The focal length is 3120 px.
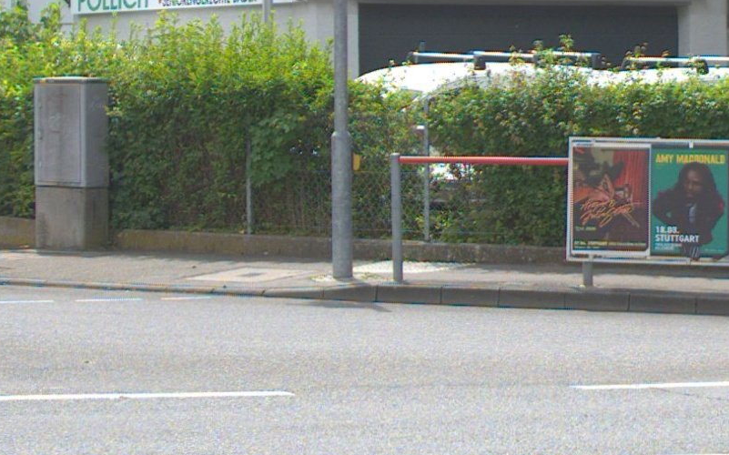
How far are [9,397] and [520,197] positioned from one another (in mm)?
11334

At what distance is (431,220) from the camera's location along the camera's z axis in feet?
86.6

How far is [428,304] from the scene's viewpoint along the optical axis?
22961 millimetres

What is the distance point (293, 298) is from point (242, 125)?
168 inches

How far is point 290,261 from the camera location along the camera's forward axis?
26064 millimetres

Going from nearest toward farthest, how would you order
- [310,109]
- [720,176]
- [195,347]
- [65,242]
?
[195,347] < [720,176] < [310,109] < [65,242]

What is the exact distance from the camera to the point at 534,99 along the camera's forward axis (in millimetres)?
25485

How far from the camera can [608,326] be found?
21.1 m

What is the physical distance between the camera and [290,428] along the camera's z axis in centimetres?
1331

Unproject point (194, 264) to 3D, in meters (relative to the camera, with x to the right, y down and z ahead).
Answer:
(-1.43, 0.30, 26.28)

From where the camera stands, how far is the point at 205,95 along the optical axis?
27855 millimetres

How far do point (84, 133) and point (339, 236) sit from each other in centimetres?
321

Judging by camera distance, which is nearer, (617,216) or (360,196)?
(617,216)

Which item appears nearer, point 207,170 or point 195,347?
point 195,347

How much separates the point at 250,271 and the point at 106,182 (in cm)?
344

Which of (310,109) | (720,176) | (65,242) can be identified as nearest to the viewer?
(720,176)

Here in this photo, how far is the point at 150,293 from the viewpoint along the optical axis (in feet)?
79.6

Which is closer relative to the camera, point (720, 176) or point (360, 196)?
point (720, 176)

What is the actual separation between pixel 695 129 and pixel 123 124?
6062 mm

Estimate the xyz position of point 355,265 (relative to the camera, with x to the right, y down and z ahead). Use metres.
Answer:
(-0.08, 0.31, 25.64)

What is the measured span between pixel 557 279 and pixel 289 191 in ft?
14.4

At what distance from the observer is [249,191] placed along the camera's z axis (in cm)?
2756

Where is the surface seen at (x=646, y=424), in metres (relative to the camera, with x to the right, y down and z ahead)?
(1.24, 0.86, 13.68)
